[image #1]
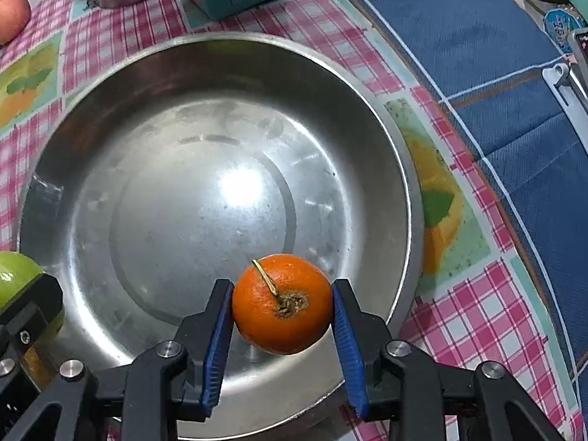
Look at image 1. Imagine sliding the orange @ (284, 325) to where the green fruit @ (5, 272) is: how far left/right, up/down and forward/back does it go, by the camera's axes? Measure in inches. 4.8 to the left, 0.3 up, 0.4 forward
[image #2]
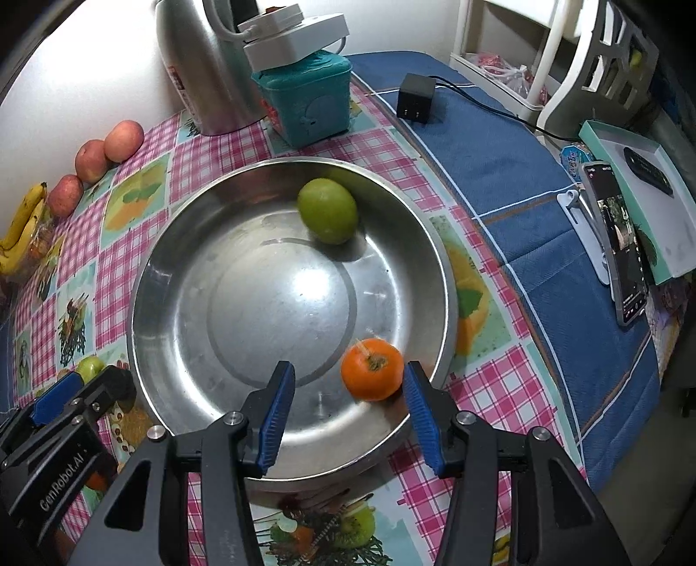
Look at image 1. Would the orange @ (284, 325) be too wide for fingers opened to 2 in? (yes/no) No
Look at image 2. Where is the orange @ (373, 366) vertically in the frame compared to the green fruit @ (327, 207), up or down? down
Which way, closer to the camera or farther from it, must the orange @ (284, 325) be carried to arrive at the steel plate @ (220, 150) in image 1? farther
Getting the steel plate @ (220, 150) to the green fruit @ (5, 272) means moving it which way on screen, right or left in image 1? left
